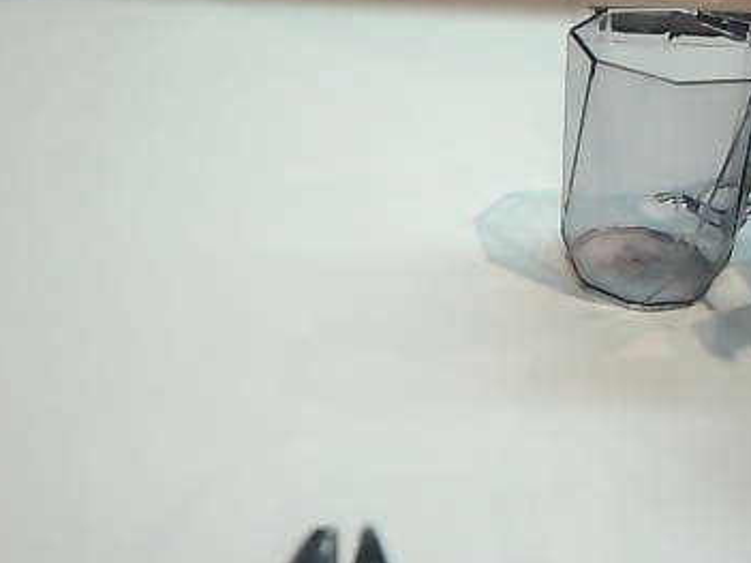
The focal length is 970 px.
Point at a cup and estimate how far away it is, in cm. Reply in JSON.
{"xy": [670, 140], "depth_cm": 35.1}
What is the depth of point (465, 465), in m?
0.314
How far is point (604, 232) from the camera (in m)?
0.388
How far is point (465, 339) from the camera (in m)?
0.370
